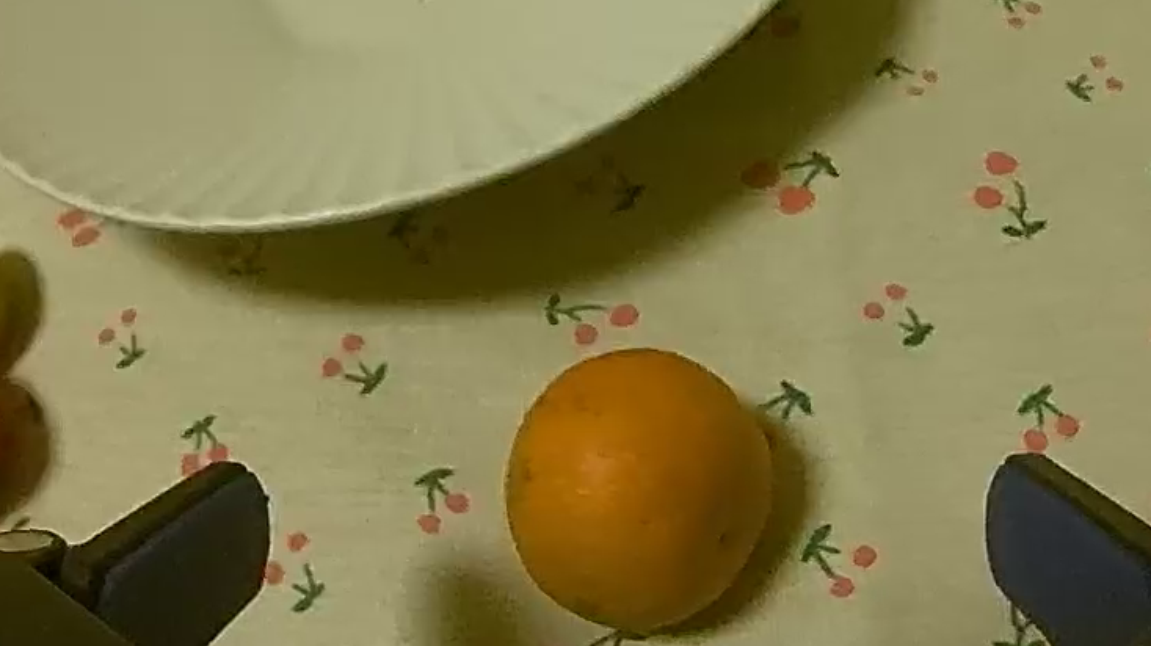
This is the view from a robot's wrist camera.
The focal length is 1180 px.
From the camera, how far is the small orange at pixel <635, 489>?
161 mm
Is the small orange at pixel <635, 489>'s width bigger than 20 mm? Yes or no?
Yes
